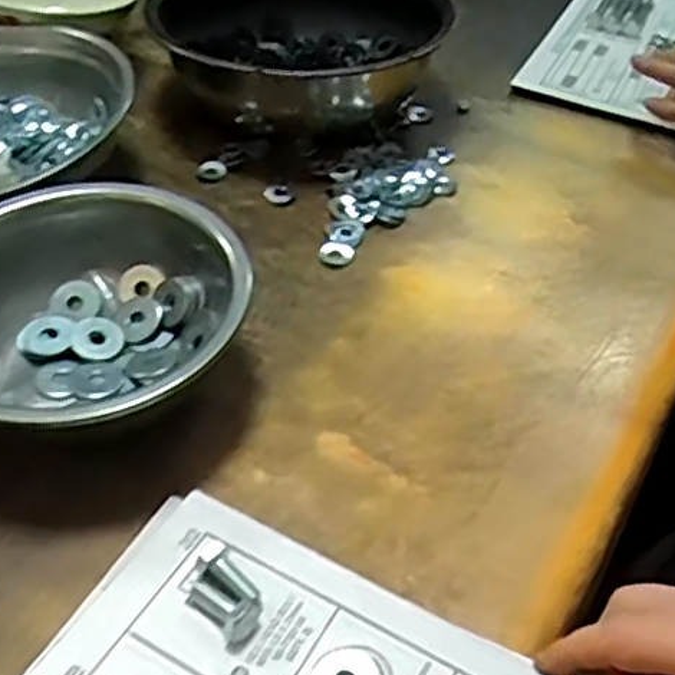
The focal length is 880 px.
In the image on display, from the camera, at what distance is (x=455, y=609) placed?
0.407 meters

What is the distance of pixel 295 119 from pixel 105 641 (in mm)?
422

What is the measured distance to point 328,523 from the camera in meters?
0.441

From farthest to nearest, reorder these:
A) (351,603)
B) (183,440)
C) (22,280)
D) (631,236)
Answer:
(631,236) > (22,280) > (183,440) > (351,603)

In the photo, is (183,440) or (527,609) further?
(183,440)

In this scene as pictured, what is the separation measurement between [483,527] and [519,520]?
0.065 feet

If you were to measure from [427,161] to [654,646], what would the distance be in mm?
425

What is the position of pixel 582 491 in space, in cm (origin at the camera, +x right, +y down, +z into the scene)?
(12.9, 8.1, 46.4)

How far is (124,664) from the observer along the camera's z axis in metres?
0.374

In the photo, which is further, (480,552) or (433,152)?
(433,152)

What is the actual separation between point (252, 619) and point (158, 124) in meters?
0.471

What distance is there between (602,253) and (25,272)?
1.254ft

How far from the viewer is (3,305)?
0.521 metres

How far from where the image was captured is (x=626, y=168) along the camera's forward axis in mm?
683

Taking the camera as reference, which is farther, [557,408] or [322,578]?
[557,408]

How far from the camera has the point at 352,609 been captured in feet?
1.297

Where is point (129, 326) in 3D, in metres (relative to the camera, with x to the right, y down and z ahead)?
(-0.122, -0.006, 0.526)

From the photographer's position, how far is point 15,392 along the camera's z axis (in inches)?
19.19

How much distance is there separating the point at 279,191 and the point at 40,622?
35.2cm

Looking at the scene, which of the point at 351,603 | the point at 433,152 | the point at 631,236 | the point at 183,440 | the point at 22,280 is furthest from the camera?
the point at 433,152

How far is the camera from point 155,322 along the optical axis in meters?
0.529

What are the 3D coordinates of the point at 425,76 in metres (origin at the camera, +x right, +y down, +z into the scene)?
(0.074, -0.218, 0.731)

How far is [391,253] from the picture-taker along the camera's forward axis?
23.79 inches
